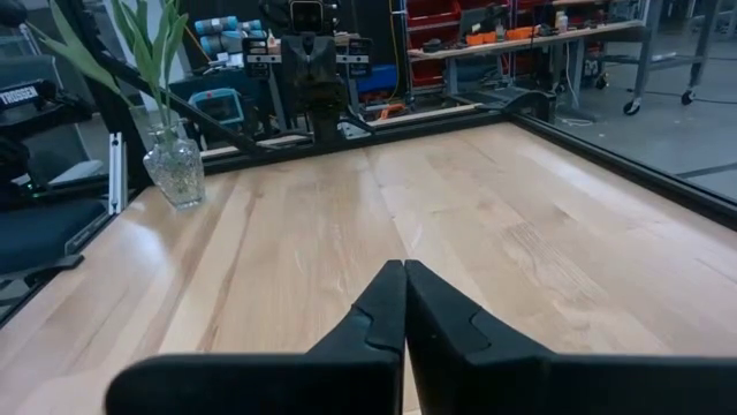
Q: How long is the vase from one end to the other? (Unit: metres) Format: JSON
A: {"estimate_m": 0.124}
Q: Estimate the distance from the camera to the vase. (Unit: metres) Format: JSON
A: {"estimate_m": 0.555}
